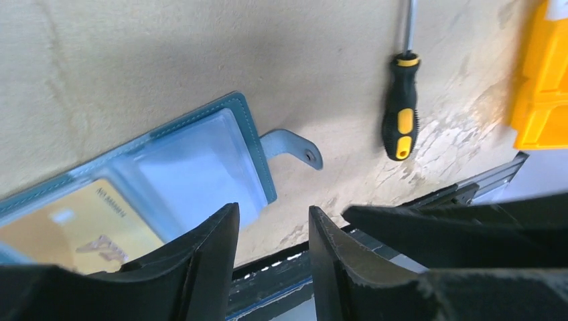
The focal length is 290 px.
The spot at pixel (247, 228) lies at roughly 25.1 cm from the camera.
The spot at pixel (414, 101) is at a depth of 24.0 cm.
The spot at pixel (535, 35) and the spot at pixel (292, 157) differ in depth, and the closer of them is the spot at pixel (292, 157).
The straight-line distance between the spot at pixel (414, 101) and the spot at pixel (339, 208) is 14.0 cm.
